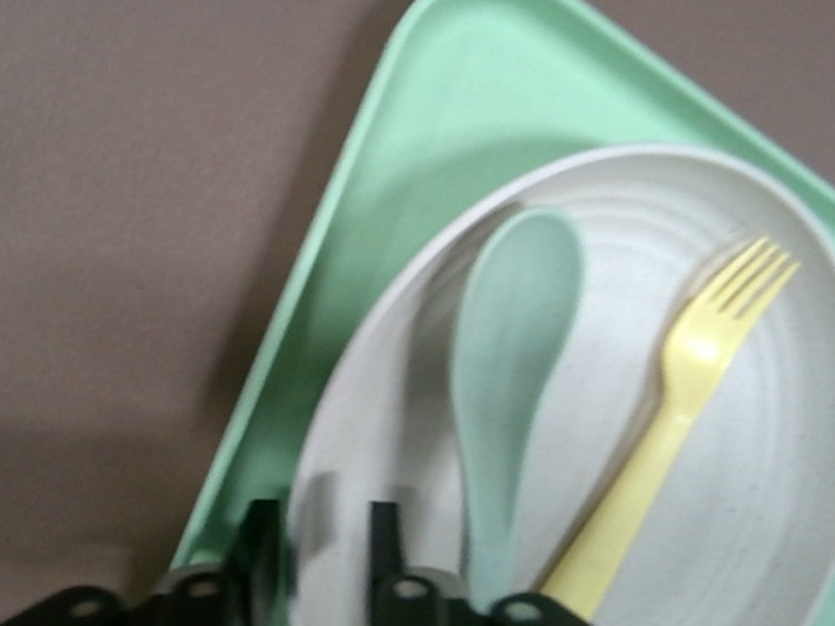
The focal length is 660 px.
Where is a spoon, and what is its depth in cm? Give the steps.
Position in the image: (521, 296)
Opposite edges: (467, 524), (541, 207)
Apparent size = sqrt((541 - 467)**2 + (524 - 207)**2) = 326 px
Actual size ~ 7.5 cm
Distance = focal length * actual size / apparent size = 660 * 7.5 / 326 = 15.2 cm
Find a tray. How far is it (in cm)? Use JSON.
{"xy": [502, 75], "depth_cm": 17.2}
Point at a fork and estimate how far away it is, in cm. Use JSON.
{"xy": [710, 327], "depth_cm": 19.3}
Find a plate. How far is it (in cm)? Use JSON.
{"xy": [721, 580], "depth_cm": 22.2}
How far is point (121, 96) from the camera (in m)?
0.147
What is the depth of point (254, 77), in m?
0.156
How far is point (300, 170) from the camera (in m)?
0.164
